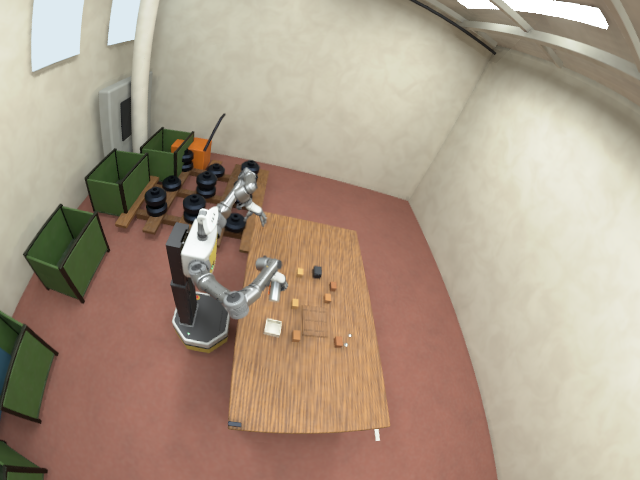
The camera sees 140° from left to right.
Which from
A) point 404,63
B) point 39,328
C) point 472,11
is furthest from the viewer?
point 404,63

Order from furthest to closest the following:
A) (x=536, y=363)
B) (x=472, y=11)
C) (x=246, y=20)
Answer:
(x=246, y=20) → (x=472, y=11) → (x=536, y=363)

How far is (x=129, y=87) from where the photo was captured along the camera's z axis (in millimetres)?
2662

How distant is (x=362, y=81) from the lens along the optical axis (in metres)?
3.756

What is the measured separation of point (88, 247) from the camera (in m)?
1.962

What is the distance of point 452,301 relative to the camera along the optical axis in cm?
373.7

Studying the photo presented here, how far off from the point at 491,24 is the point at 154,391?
18.158 feet

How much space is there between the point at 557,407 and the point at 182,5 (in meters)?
7.281

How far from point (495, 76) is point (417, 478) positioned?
580.6cm

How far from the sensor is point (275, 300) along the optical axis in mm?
1523

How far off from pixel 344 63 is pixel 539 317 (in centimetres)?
451.8

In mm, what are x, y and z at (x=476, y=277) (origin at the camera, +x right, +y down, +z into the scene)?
(2307, 553, 3354)

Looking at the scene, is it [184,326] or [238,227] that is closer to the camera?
[184,326]

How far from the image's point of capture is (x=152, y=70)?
3199 millimetres

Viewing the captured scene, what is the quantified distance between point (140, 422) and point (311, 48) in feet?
16.791

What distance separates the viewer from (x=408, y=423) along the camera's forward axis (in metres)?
2.215

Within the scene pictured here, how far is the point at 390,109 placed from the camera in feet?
13.517

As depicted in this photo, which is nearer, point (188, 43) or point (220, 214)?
point (220, 214)

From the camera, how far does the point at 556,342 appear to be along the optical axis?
187.0 centimetres

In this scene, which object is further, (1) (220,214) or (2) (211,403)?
(2) (211,403)

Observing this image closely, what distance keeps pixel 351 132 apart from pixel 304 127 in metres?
0.853

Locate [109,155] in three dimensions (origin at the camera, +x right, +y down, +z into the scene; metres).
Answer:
(-2.944, -1.182, 2.689)

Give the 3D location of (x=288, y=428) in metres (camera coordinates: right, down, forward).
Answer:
(-0.193, 1.157, 1.308)
